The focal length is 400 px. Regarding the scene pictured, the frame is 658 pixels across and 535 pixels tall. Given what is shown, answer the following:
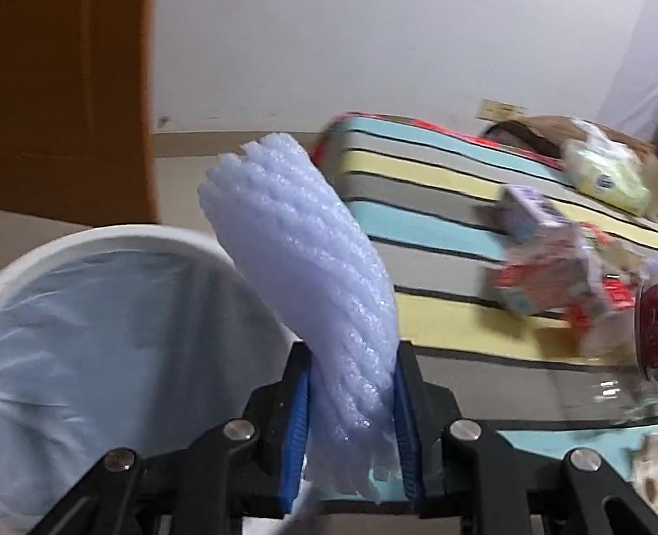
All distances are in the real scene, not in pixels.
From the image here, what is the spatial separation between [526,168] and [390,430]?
0.499 m

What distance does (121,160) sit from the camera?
0.811m

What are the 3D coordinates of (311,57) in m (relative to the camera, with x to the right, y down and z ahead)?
(-0.062, -0.671, 1.162)

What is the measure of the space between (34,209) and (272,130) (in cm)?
82.7

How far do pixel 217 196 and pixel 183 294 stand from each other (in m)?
0.196

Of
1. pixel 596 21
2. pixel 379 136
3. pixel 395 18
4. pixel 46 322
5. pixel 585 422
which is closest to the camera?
pixel 585 422

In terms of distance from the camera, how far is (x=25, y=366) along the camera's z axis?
22.8 cm

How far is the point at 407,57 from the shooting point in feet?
4.047

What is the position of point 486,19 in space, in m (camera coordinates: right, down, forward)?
(0.563, -0.895, 1.169)

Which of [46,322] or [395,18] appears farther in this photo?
[395,18]

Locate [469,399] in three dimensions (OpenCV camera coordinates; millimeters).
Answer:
(83, 80, 222)

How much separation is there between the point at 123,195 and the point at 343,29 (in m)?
0.830

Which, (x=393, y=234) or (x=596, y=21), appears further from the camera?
(x=596, y=21)

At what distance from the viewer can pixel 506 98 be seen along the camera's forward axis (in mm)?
1445

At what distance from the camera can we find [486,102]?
144.0cm

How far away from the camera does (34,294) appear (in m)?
0.231

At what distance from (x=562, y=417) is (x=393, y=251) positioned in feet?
0.579

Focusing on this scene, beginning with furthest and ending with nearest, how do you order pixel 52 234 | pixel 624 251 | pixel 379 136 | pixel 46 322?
pixel 52 234 > pixel 379 136 > pixel 624 251 > pixel 46 322

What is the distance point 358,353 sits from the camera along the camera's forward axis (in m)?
0.095

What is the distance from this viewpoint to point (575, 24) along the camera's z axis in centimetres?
122.5

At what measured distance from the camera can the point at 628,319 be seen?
0.722 ft

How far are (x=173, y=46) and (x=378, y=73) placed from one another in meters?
0.689

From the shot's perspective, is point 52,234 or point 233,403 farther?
point 52,234
